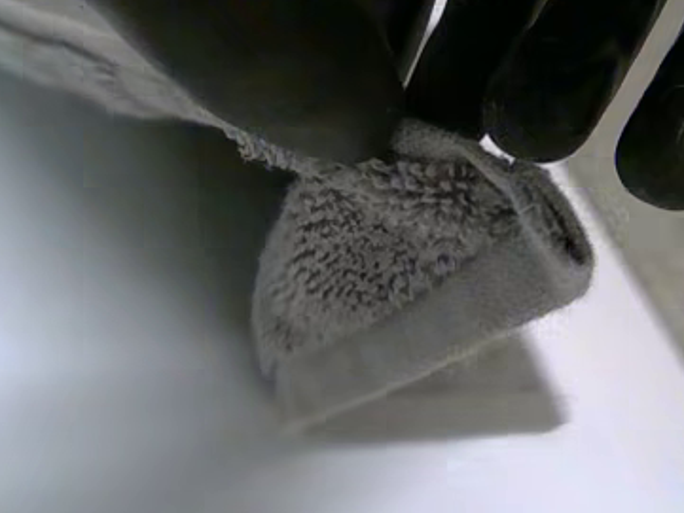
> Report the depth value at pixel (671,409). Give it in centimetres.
52.7 cm
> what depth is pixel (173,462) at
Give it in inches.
10.8 in
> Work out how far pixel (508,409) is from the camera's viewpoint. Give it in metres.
0.411 m
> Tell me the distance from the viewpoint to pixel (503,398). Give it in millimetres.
413 mm
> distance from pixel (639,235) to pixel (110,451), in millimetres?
468 mm
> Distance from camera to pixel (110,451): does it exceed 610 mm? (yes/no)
no
